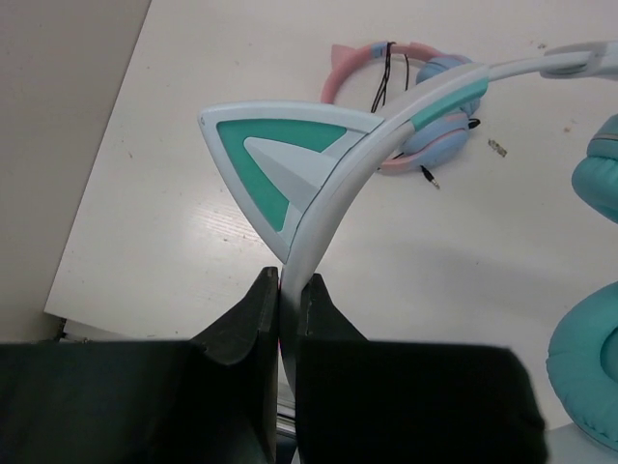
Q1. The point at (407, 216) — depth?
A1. about 51.5 centimeters

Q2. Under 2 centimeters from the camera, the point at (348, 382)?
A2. no

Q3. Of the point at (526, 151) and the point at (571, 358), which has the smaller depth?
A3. the point at (571, 358)

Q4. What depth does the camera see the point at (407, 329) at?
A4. about 49.8 centimeters

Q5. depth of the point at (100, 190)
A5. about 52.8 centimeters

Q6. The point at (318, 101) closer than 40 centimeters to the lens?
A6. no

